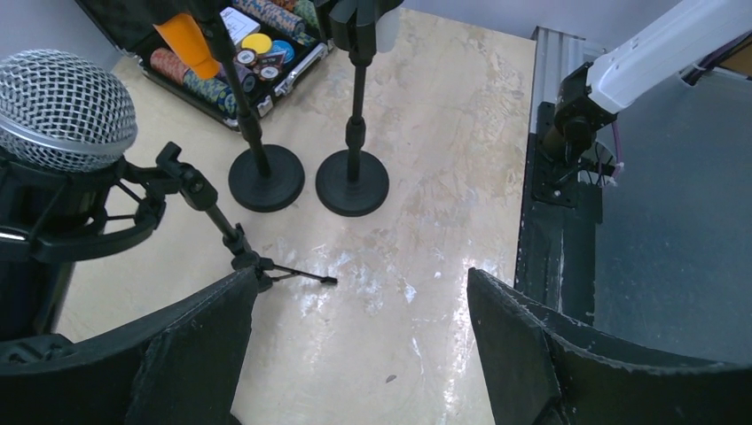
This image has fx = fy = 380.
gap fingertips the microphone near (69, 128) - 13.0 centimetres
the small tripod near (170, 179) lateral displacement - left: 12.3 centimetres
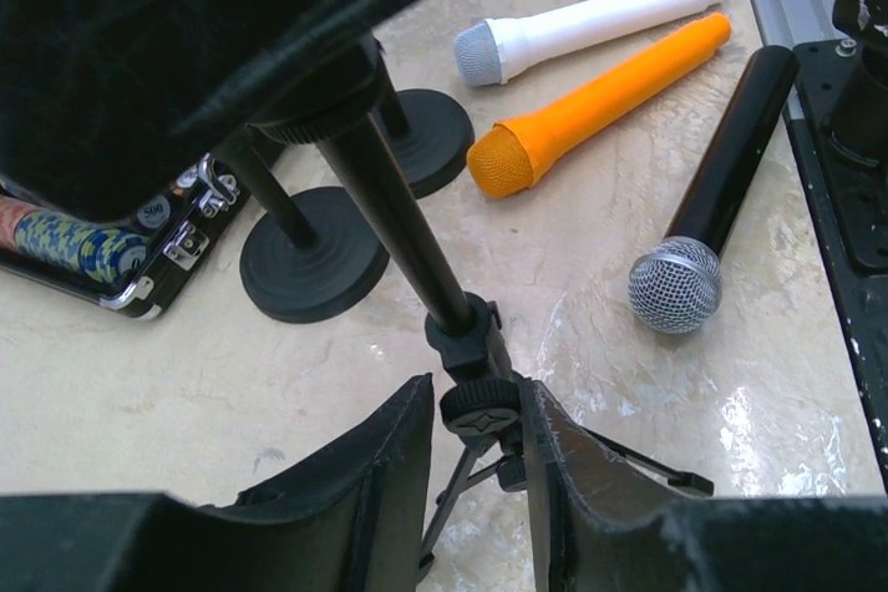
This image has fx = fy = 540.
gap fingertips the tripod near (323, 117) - 9.3 centimetres
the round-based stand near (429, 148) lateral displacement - left: 4.8 centimetres
